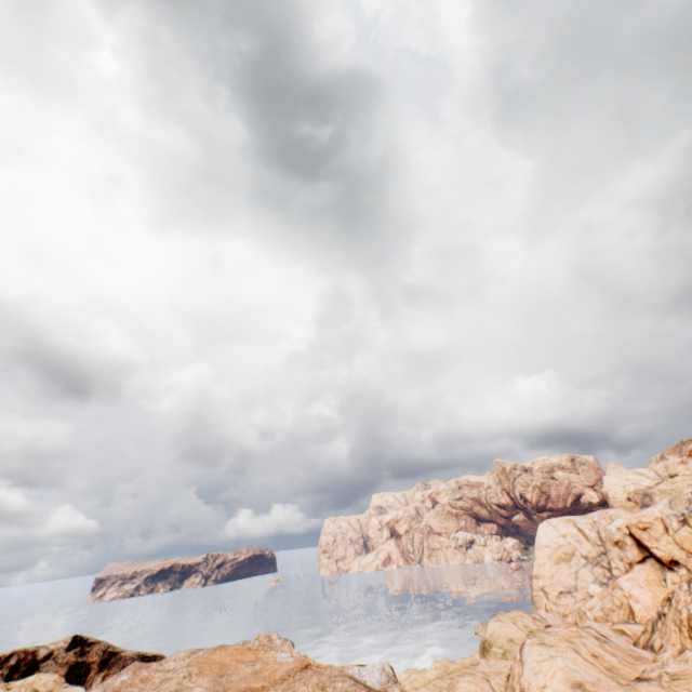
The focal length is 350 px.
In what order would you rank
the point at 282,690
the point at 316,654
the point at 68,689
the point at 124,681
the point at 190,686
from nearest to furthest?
1. the point at 282,690
2. the point at 190,686
3. the point at 124,681
4. the point at 68,689
5. the point at 316,654

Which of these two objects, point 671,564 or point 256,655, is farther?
point 671,564

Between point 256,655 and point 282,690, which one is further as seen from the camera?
point 256,655

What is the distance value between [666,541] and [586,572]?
876 inches

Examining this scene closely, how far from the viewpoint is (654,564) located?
206 ft

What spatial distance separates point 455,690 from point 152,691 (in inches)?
1174

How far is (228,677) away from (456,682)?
22.9 m

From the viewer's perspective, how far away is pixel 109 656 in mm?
66312

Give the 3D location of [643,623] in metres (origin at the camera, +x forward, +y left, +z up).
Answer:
(51.16, -44.04, -41.00)

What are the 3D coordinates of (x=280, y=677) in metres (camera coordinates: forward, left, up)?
(33.59, 6.35, -32.18)

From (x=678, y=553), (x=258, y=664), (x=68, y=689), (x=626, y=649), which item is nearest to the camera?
(x=626, y=649)

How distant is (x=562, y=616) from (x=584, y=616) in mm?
9346

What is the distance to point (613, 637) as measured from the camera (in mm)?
31984

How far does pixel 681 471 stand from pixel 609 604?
3778 cm

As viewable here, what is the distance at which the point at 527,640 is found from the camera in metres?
29.0

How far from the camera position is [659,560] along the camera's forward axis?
60.9 m

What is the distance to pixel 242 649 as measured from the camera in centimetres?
3953

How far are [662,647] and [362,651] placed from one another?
59.3m

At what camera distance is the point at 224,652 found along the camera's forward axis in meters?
38.8

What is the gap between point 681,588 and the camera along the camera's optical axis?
102 ft

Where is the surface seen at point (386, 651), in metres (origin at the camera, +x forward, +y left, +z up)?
(68.75, -8.06, -60.69)

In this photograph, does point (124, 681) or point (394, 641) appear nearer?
point (124, 681)

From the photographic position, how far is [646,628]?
34625 mm
